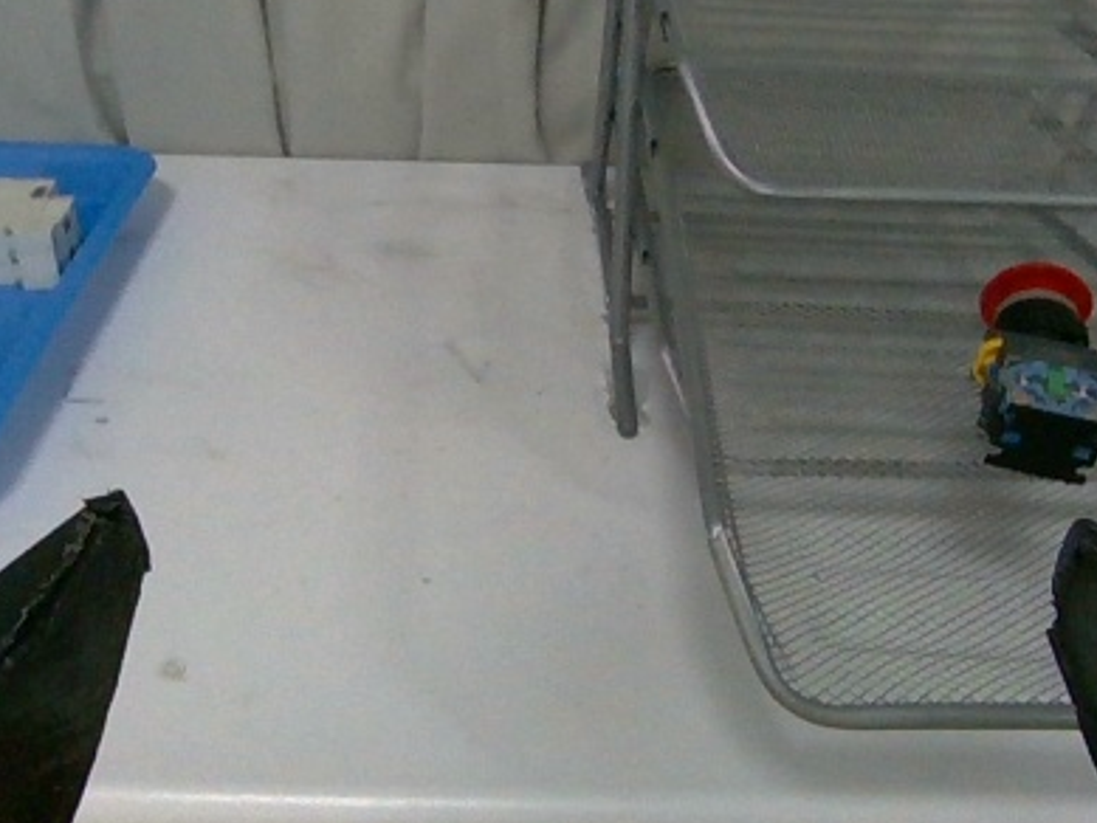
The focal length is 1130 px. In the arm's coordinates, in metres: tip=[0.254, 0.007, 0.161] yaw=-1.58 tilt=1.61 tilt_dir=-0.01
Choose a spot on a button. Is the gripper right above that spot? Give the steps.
Button: pixel (1044, 384)
Spot straight below the gripper: below the image
Error right in the image ~ 0.180 m
Error up in the image ~ 0.226 m
Image right, in the arm's axes = (cos(yaw), sin(yaw)) = (cos(-1.58), sin(-1.58)) = (-0.009, -1.000)
Image up, in the arm's axes = (-sin(yaw), cos(yaw)) = (1.000, -0.009)
Move = error right * image right + error up * image up = 0.180 * (-0.009, -1.000) + 0.226 * (1.000, -0.009) = (0.224, -0.182) m
Target = tip + move = (0.254, 0.007) + (0.224, -0.182) = (0.478, -0.175) m
Length of the move = sqrt(0.224**2 + (-0.182)**2) = 0.289 m
Lined up (within 0.02 m)? 0.289 >= 0.02, so no
